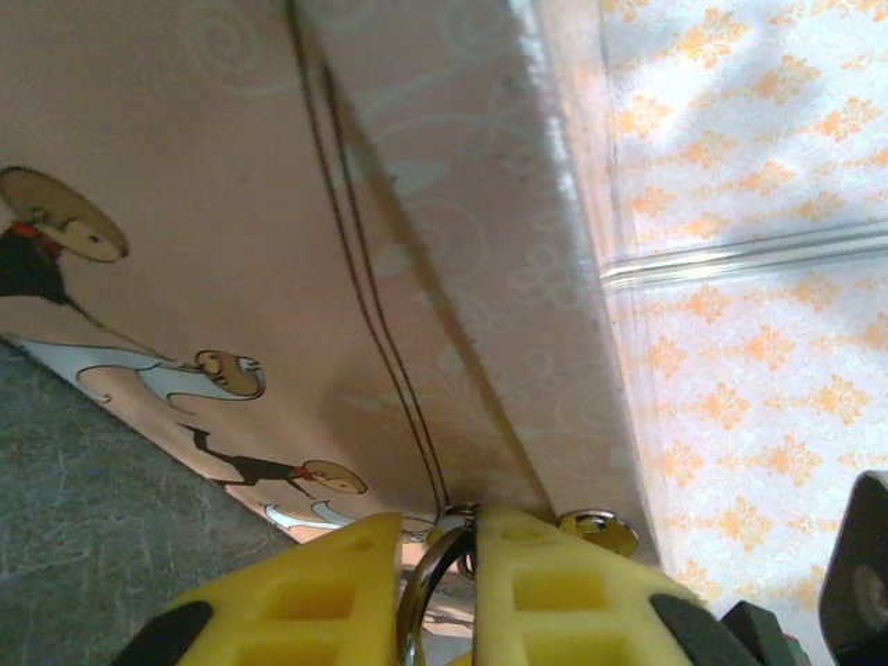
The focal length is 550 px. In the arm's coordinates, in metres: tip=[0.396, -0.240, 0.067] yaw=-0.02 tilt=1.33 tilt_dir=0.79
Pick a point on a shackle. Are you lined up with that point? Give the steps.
Shackle: at (416, 597)
Spot straight below the gripper: (444, 536)
Offset right in the image ≈ -0.014 m
Offset up in the image ≈ -0.008 m
Image right, in the arm's axes = (cos(yaw), sin(yaw)) = (cos(-0.02), sin(-0.02)) = (1.000, -0.020)
Image up, in the arm's axes = (-sin(yaw), cos(yaw)) = (0.020, 1.000)
Move = offset right * image right + offset up * image up = -0.014 * (1.000, -0.020) + (-0.008) * (0.020, 1.000) = (-0.014, -0.008) m
New position = tip + move = (0.396, -0.240) + (-0.014, -0.008) = (0.382, -0.248) m
Length of the move = sqrt((-0.014)^2 + (-0.008)^2) = 0.016 m
Lined up (within 0.02 m)? 0.016 < 0.02, so yes
